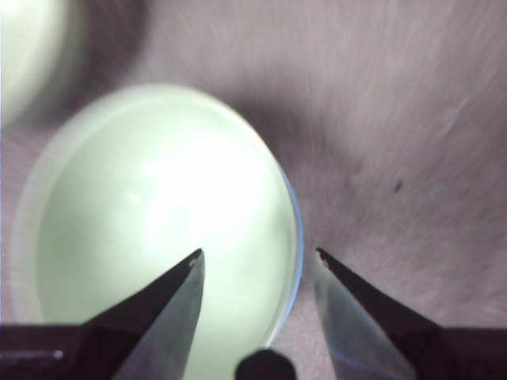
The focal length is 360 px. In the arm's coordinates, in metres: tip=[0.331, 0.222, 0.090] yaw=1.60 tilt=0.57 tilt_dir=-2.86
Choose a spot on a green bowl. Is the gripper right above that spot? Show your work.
Green bowl: at (157, 174)
Going straight down, the gripper lands at: (274, 256)
Error right in the image ≈ -0.069 m
Error up in the image ≈ 0.046 m
Image right, in the arm's axes = (cos(yaw), sin(yaw)) = (cos(1.60), sin(1.60)) = (-0.029, 1.000)
Image up, in the arm's axes = (-sin(yaw), cos(yaw)) = (-1.000, -0.029)
Move = error right × image right + error up × image up = -0.069 × (-0.029, 1.000) + 0.046 × (-1.000, -0.029) = (-0.044, -0.070) m
New position = tip + move = (0.331, 0.222) + (-0.044, -0.070) = (0.287, 0.152) m
Distance to move = √((-0.044)² + (-0.070)²) = 0.083 m
Lined up (within 0.02 m)? 0.083 ≥ 0.02, so no
